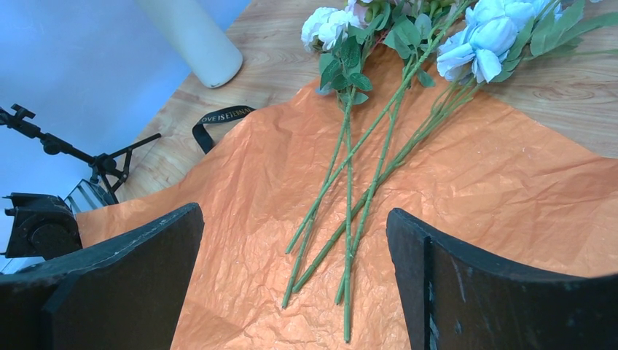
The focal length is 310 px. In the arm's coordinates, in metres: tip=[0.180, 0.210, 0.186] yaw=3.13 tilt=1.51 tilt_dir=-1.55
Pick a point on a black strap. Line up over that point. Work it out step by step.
Black strap: at (232, 113)
Spot straight below the gripper: (387, 296)
Gap right in the image ≈ -0.220 m
Gap up in the image ≈ 0.325 m
Image right, in the arm's axes = (cos(yaw), sin(yaw)) = (cos(3.13), sin(3.13)) = (-1.000, 0.012)
Image up, in the arm's axes = (-sin(yaw), cos(yaw)) = (-0.012, -1.000)
Move = gap right * image right + gap up * image up = -0.220 * (-1.000, 0.012) + 0.325 * (-0.012, -1.000) = (0.216, -0.328) m
Goal = tip + move = (0.180, 0.210) + (0.216, -0.328) = (0.396, -0.118) m
Length of the move = sqrt(0.216^2 + (-0.328)^2) = 0.393 m
Lined up to begin with (within 0.02 m)? 0.393 >= 0.02, so no
